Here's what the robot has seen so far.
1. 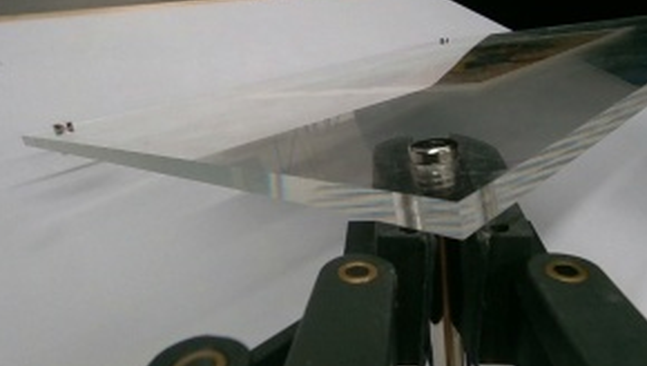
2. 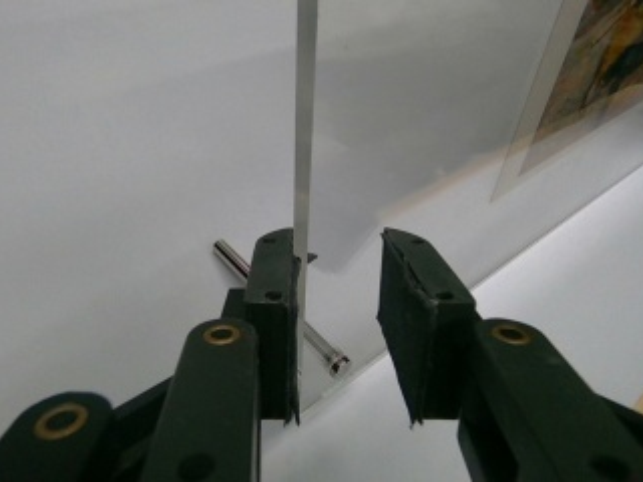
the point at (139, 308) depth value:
16 centimeters
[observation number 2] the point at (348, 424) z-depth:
16 centimeters
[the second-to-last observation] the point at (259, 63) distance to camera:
38 centimeters
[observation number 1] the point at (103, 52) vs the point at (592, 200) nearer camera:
the point at (592, 200)
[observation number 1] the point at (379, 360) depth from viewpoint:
5 centimeters
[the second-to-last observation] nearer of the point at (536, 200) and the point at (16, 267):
the point at (16, 267)
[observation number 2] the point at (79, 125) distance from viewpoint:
20 centimeters
